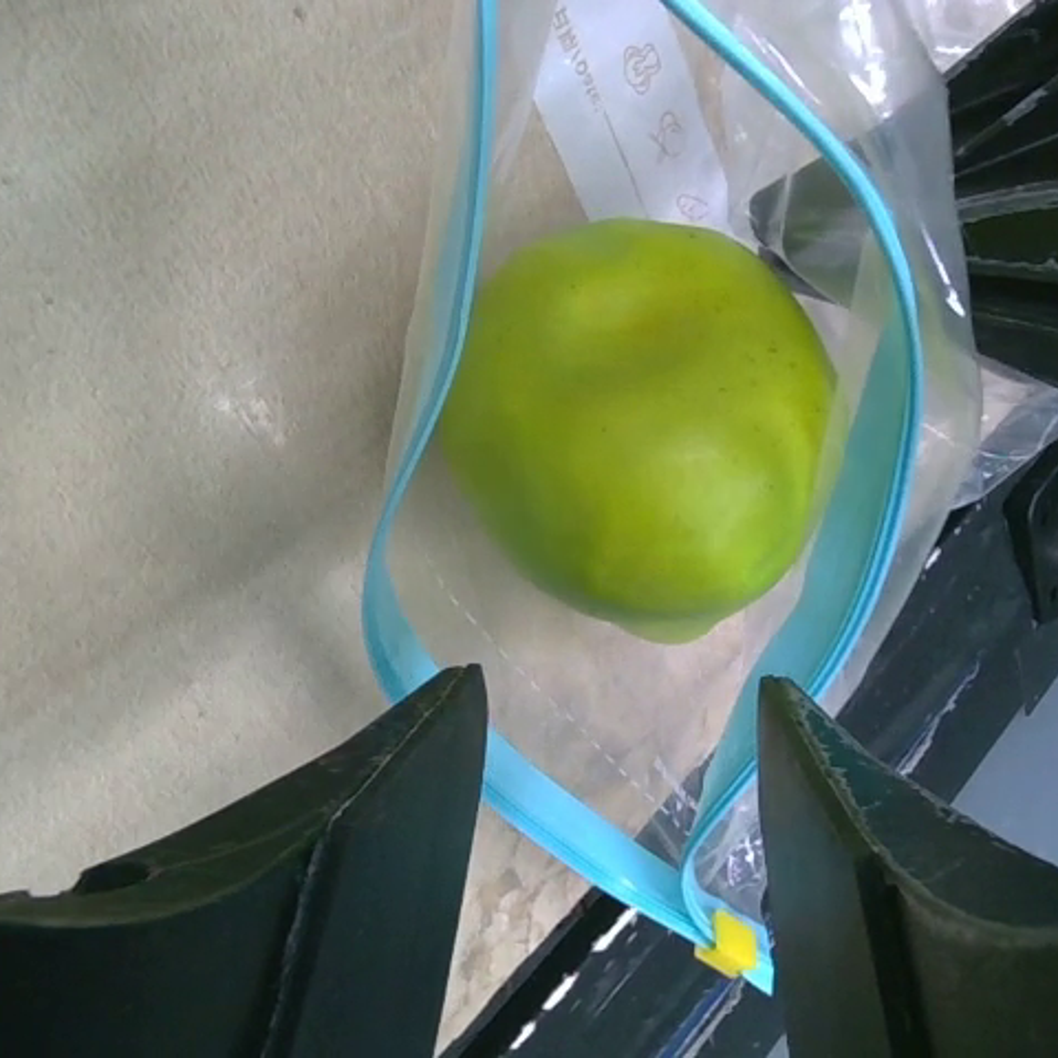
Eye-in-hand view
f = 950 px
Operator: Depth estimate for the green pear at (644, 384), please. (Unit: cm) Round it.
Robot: 14 cm or so.
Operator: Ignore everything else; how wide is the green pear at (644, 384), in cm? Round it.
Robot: 6 cm wide.
